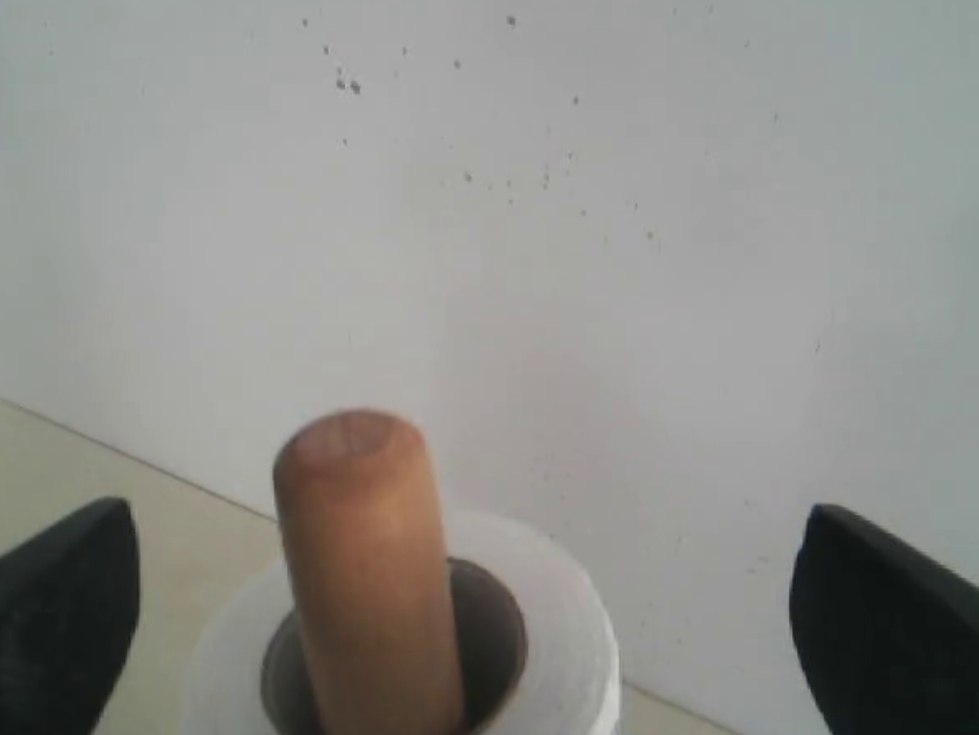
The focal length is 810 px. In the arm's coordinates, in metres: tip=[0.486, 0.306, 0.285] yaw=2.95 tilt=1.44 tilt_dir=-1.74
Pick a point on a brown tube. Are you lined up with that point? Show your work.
Brown tube: at (360, 527)
Where the gripper would land if lowered vertically: (499, 730)
Error right in the image ≈ -0.016 m
Error up in the image ≈ -0.001 m
Image right, in the arm's axes = (cos(yaw), sin(yaw)) = (cos(2.95), sin(2.95)) = (-0.982, 0.190)
Image up, in the arm's axes = (-sin(yaw), cos(yaw)) = (-0.190, -0.982)
Move = error right · image right + error up · image up = -0.016 · (-0.982, 0.190) + (-0.001) · (-0.190, -0.982) = (0.016, -0.002) m
New position = tip + move = (0.486, 0.306) + (0.016, -0.002) = (0.502, 0.304) m
Distance to move = √(0.016² + (-0.002)²) = 0.016 m
Lined up (within 0.02 m)? 0.016 < 0.02, so yes
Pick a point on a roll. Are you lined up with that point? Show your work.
Roll: at (552, 720)
Where the gripper would land if lowered vertically: (499, 730)
Error right in the image ≈ 0.009 m
Error up in the image ≈ 0.001 m
Image right, in the arm's axes = (cos(yaw), sin(yaw)) = (cos(2.95), sin(2.95)) = (-0.982, 0.190)
Image up, in the arm's axes = (-sin(yaw), cos(yaw)) = (-0.190, -0.982)
Move = error right · image right + error up · image up = 0.009 · (-0.982, 0.190) + 0.001 · (-0.190, -0.982) = (-0.009, 0.001) m
New position = tip + move = (0.486, 0.306) + (-0.009, 0.001) = (0.477, 0.307) m
Distance to move = √((-0.009)² + 0.001²) = 0.009 m
Lined up (within 0.02 m)? 0.009 < 0.02, so yes
